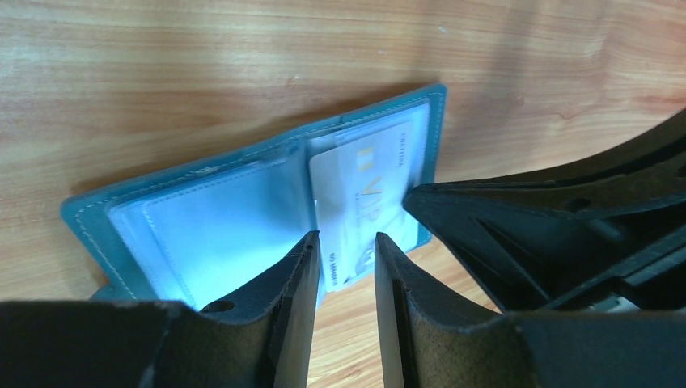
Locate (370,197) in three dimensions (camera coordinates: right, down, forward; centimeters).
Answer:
(1.0, 0.0, 17.1)

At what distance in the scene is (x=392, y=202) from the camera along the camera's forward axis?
0.592ft

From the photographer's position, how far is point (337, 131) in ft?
0.48

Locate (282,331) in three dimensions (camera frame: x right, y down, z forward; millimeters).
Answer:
(-12, 25, 65)

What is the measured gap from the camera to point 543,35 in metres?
0.19

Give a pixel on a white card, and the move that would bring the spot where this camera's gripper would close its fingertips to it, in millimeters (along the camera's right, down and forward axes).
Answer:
(364, 175), offset (8, -28, 13)

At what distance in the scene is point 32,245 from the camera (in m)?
0.12

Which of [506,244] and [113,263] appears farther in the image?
[506,244]

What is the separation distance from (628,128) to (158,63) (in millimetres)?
355

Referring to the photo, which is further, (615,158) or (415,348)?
(615,158)

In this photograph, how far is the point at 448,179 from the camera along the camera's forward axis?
21.0 centimetres

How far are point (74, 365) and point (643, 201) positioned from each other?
142mm

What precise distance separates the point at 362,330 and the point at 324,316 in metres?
0.04

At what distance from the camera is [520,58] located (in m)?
0.19

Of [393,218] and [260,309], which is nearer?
[260,309]

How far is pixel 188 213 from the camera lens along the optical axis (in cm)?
13.0

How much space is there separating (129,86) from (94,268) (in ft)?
0.23

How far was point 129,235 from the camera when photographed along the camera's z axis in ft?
0.40
